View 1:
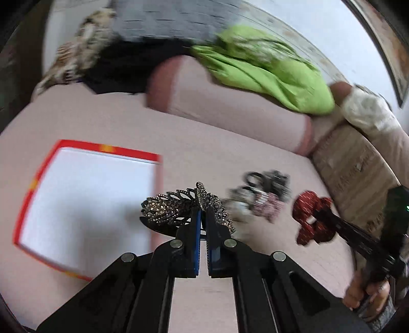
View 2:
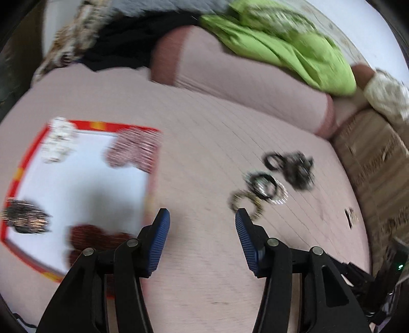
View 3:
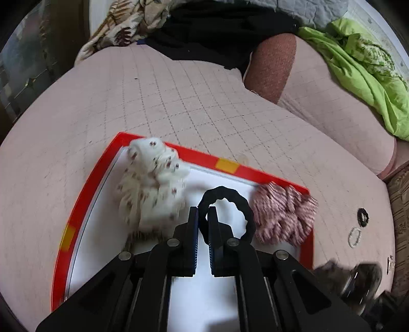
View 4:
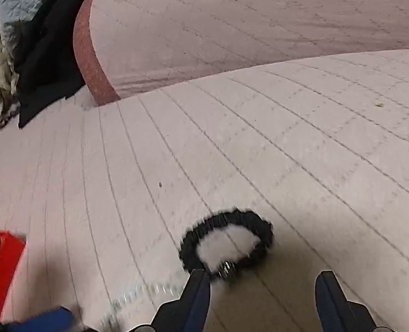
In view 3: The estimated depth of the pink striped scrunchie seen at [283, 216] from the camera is 15 cm.
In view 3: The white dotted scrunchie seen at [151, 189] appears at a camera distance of 13 cm.
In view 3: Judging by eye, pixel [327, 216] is 20 cm from the camera.
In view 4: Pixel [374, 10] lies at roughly 26 cm from the camera.
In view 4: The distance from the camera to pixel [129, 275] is 20 cm.
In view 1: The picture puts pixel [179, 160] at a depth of 38 cm.
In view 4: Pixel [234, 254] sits 17 cm from the camera.
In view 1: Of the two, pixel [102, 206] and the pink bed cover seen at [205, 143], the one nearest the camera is pixel [102, 206].
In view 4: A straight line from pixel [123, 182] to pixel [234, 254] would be 15 cm long.
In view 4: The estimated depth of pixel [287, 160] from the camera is 21 cm.
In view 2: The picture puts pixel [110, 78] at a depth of 36 cm.
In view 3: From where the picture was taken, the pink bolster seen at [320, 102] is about 31 cm away.
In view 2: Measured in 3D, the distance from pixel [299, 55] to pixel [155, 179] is 60 cm.
